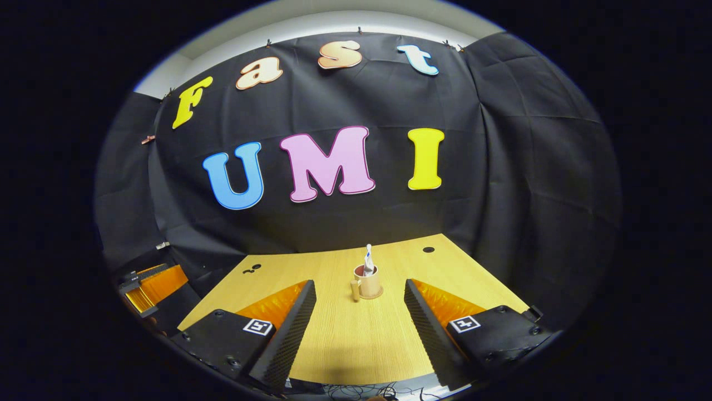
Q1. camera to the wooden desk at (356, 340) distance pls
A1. About 33.9 centimeters.

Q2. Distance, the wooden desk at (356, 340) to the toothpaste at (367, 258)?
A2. About 28.2 centimeters.

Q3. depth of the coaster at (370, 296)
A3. About 52.4 centimeters.

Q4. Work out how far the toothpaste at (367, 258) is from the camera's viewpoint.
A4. About 51.4 centimeters.

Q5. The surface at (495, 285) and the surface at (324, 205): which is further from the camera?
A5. The surface at (324, 205).

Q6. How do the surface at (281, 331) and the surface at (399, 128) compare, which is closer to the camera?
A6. The surface at (281, 331).

